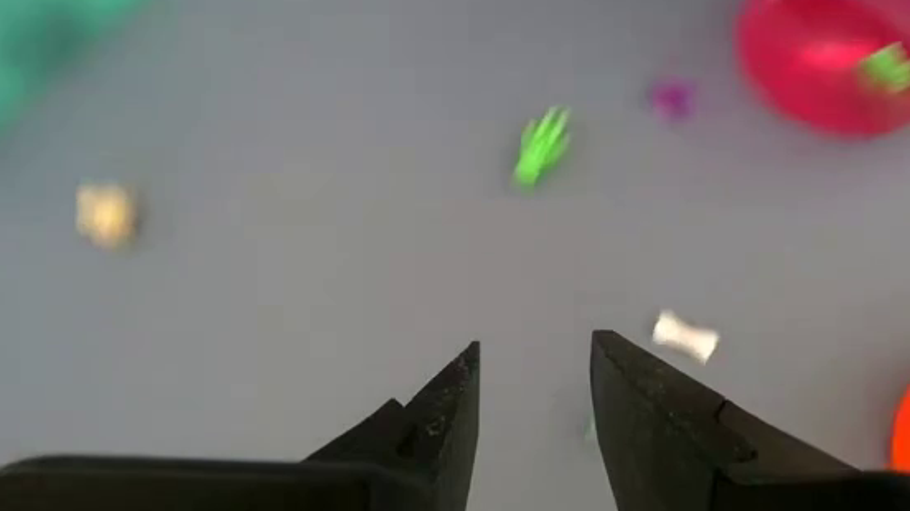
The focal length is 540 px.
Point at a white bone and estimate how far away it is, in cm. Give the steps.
Position in the image: (693, 340)
Edge pixels: (656, 324), (714, 350)
Span in pixels = sqrt((714 - 656)^2 + (350 - 324)^2) = 64 px
Actual span ≈ 2.5 cm
Distance = focal length * actual span / span in pixels = 540 * 2.5 / 64 = 21.1 cm
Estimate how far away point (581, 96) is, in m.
0.262
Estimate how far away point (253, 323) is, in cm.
22.4
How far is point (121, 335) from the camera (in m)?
0.223
